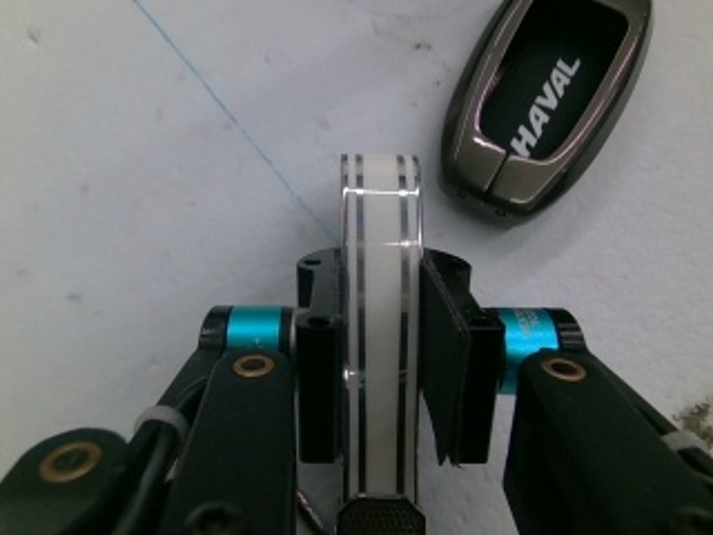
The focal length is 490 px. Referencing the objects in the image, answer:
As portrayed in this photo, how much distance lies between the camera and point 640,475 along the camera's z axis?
53 mm

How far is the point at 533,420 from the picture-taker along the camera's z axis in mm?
68

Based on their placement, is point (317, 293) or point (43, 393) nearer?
point (317, 293)

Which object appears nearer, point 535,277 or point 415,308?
point 415,308

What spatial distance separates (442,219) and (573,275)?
3.6 cm

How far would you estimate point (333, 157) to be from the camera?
13.4 cm

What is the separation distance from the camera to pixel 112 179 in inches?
5.06

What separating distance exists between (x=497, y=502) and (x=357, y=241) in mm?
65

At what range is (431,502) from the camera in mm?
104

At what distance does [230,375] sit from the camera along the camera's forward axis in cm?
6.8

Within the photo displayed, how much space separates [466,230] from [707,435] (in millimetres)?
71

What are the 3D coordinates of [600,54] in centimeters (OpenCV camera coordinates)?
(6.5, -5.7, 13.2)

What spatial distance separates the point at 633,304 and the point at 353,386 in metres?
0.079

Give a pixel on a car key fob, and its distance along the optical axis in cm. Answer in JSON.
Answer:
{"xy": [547, 103], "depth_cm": 12.9}

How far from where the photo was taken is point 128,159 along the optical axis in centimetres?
13.1

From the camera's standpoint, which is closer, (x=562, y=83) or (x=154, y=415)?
(x=154, y=415)

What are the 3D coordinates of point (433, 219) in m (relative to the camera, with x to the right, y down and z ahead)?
(0.020, -0.013, 0.128)

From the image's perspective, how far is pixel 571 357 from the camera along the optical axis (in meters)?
0.075
